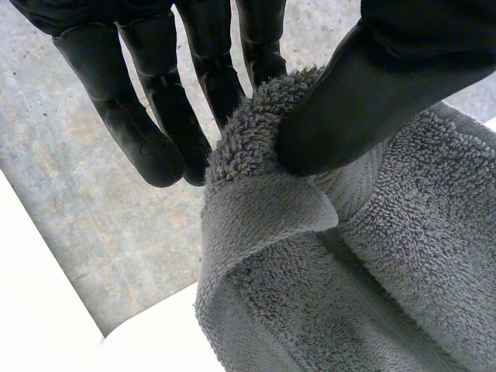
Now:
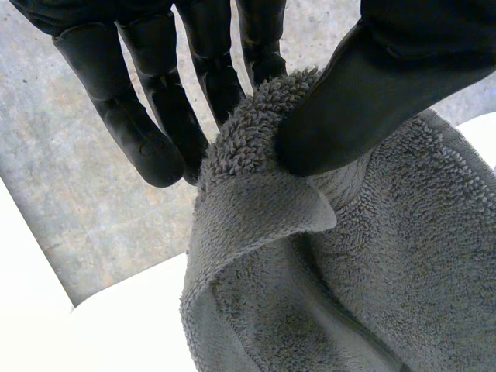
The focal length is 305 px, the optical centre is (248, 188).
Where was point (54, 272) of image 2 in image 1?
[82, 302]
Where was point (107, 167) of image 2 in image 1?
[128, 193]
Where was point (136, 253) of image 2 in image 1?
[162, 279]
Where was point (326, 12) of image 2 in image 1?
[338, 20]
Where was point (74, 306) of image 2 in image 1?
[104, 336]
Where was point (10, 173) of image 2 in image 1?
[35, 207]
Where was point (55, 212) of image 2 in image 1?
[80, 242]
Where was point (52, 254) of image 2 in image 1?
[79, 284]
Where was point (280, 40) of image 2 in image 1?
[294, 52]
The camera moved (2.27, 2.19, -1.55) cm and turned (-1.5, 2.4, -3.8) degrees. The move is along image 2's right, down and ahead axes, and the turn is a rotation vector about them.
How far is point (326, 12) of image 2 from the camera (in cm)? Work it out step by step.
In image 1: (338, 20)
Lens distortion: small
Corrected for the turn = (338, 20) rotated by (1.5, -2.4, 3.8) degrees = (337, 18)
Disparity in x = 337 − 326 = 11 px
Pixels from centre = 337 − 248 = 89 px
Depth = (focal length × move right − pixels from centre × move ahead) ÷ disparity = (305 × 2.27 − 89 × (-1.55)) ÷ 11 = (692.35 − (-137.95)) ÷ 11 = 830.3 ÷ 11 = 75.5 cm
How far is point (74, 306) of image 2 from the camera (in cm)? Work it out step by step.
In image 1: (104, 336)
Lens distortion: small
Corrected for the turn = (104, 336) rotated by (1.5, -2.4, 3.8) degrees = (80, 319)
Disparity in y = 319 − 306 = 13 px
Pixels from centre = 319 − 188 = 131 px
Depth = (focal length × move down − pixels from centre × move ahead) ÷ disparity = (305 × 2.19 − 131 × (-1.55)) ÷ 13 = (667.95 − (-203.05)) ÷ 13 = 871 ÷ 13 = 67.0 cm
